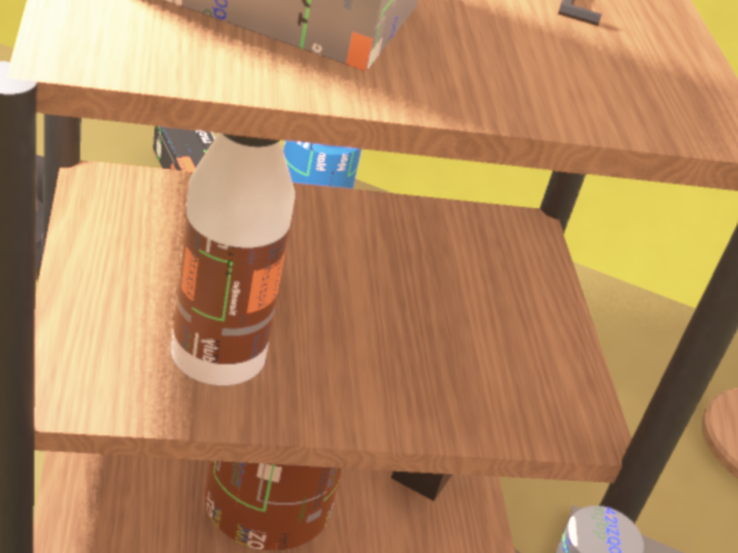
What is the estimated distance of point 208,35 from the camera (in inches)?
19.34

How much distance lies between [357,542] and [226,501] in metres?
0.098

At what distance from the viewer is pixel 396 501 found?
0.822m

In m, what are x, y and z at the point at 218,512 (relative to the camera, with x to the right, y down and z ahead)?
(-0.097, 0.152, 0.762)

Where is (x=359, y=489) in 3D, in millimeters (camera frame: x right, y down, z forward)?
(-6, 149, 824)

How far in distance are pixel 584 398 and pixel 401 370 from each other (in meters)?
0.104

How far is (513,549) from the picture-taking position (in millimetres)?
808

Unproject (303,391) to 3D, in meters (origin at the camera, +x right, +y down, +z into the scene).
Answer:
(-0.034, 0.060, 0.616)

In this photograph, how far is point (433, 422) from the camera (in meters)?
0.616

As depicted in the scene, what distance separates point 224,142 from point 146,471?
0.340 m

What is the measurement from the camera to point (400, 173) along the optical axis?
8.501ft

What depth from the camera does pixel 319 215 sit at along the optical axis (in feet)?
2.411

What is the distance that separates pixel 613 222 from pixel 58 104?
225.3cm

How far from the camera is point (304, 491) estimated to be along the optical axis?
2.398 ft

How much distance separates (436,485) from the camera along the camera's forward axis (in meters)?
0.819

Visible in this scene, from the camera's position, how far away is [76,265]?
2.158ft
